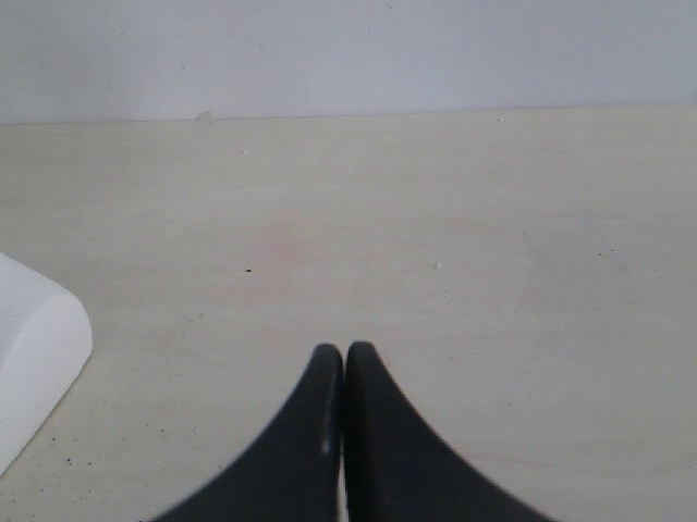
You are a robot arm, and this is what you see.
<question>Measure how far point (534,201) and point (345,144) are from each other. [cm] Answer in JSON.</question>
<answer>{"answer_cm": 21.5}</answer>
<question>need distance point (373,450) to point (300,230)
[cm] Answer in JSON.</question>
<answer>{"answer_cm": 39.1}</answer>
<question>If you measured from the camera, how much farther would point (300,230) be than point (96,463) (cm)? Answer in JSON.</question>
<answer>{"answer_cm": 16.9}</answer>
